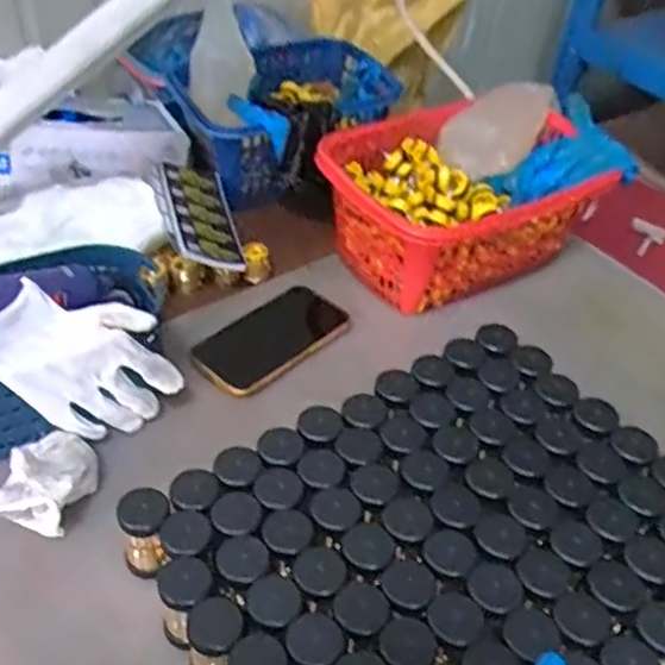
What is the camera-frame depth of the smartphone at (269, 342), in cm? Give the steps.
Opposite edges: (207, 379), (334, 303)
Actual size across the line of sight ≈ 13.9 cm
Apparent size = √((334 − 207)² + (379 − 303)²) = 148 px
Focal length ≈ 730 px
Depth = focal length × actual size / apparent size = 730 × 13.9 / 148 = 68.6 cm
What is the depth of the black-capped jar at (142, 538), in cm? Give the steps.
Opposite edges: (142, 487), (142, 578)
Actual size across the line of sight ≈ 6.2 cm
Apparent size = 578 − 487 = 91 px
Depth = focal length × actual size / apparent size = 730 × 6.2 / 91 = 49.7 cm
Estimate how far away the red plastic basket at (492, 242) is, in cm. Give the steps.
Opposite edges: (336, 248), (618, 171)
Actual size across the line of sight ≈ 30.1 cm
Apparent size = √((618 − 336)² + (248 − 171)²) = 292 px
Depth = focal length × actual size / apparent size = 730 × 30.1 / 292 = 75.2 cm
